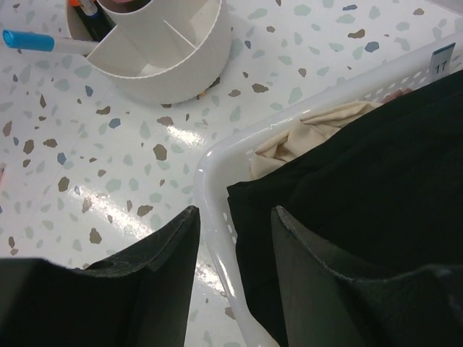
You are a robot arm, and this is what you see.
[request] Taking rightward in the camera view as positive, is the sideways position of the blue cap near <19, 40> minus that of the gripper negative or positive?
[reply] negative
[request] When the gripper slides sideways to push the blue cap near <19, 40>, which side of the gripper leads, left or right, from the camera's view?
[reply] left
